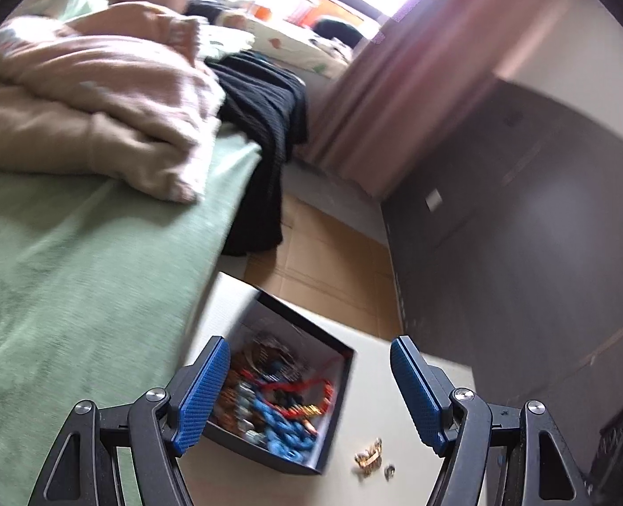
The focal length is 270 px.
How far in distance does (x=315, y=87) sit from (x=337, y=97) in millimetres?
153

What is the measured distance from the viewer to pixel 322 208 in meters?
1.348

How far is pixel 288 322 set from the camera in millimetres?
224

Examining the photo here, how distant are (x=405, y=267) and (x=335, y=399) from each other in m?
1.146

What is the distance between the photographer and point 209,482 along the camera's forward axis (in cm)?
13.8

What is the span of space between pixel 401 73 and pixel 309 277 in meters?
1.130

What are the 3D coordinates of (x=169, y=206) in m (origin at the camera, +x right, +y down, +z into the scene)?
(-0.169, -0.057, 0.293)

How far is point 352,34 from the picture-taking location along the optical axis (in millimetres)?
1179

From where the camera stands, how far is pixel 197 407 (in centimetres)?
7.4

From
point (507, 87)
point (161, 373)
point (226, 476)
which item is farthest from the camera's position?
point (507, 87)

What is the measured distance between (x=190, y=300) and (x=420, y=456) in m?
0.317

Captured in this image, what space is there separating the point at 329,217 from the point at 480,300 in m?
0.793

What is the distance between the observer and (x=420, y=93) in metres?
1.180

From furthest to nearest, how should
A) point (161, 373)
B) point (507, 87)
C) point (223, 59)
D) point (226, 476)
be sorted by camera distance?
point (507, 87), point (223, 59), point (161, 373), point (226, 476)

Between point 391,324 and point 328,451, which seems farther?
point 391,324

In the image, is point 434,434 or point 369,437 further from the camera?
point 369,437

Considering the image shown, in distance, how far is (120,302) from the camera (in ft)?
0.633

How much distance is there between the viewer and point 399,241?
4.536 feet

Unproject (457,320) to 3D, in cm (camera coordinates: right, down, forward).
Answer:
(51.1, 23.2, 83.8)

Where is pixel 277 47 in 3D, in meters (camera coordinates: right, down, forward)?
(-0.180, -1.111, 1.162)

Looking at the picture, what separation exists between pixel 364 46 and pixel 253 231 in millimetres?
1059

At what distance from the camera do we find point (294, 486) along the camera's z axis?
0.166 m

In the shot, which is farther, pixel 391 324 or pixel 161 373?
pixel 391 324
